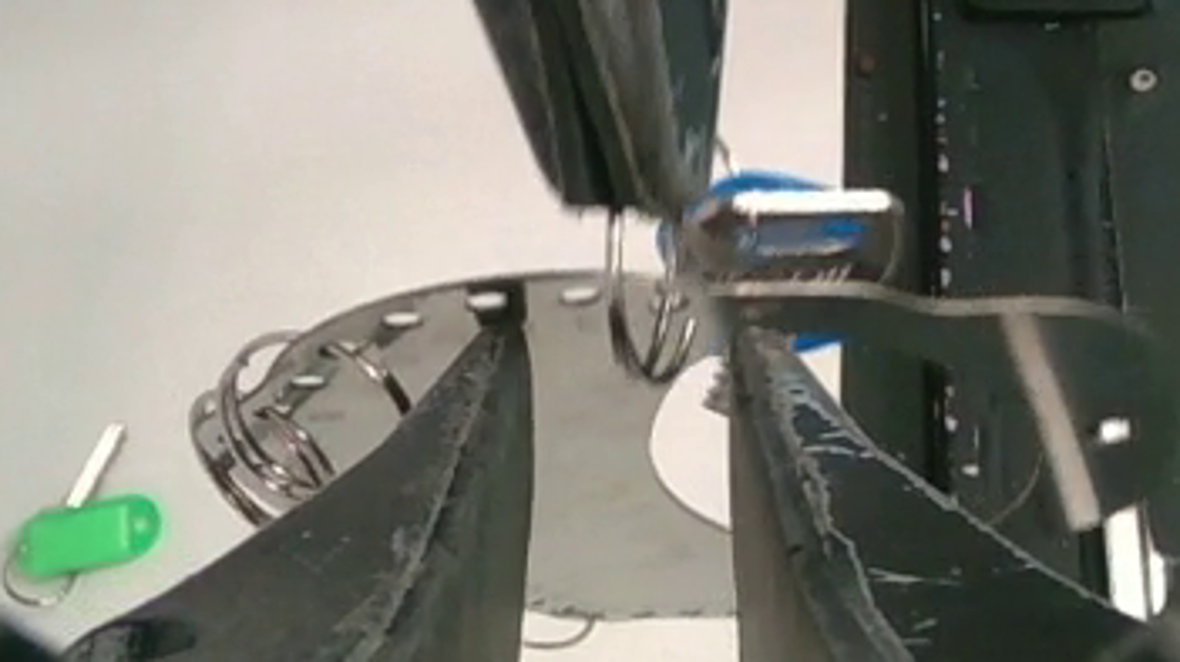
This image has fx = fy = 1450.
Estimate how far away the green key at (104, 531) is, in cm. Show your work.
Actual size ≈ 4.9 cm
Edge pixels: (13, 553), (161, 519)
Size in pixels = √((161 − 13)² + (553 − 519)²) = 152 px
Distance = focal length × actual size / size in pixels = 1450 × 4.9 / 152 = 46.7 cm
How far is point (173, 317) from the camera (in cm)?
52.5
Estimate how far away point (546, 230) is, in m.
0.532
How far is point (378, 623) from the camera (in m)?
0.077
